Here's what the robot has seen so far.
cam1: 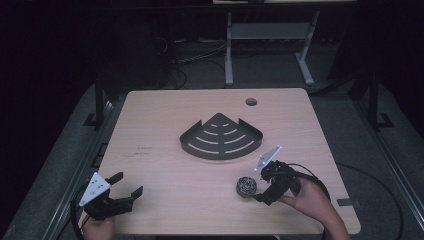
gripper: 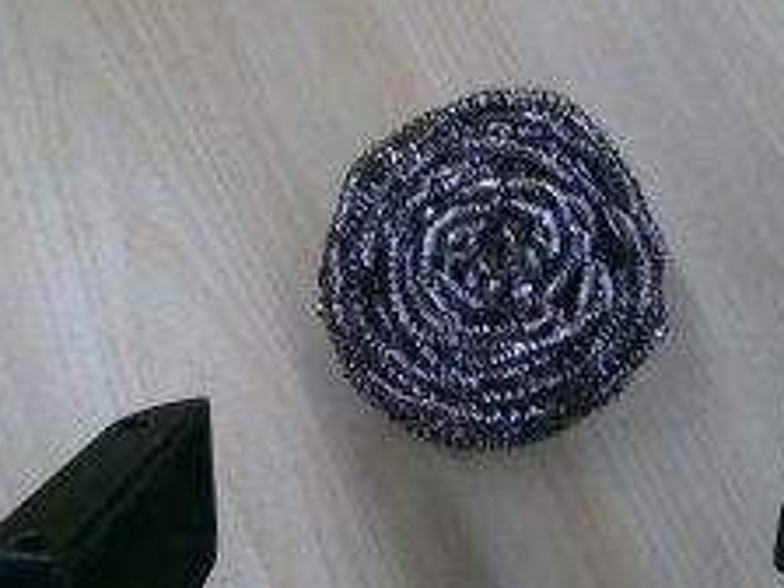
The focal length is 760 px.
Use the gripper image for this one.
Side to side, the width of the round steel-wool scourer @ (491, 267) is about 5 centimetres.
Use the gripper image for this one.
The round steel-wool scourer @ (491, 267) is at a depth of 12 centimetres.
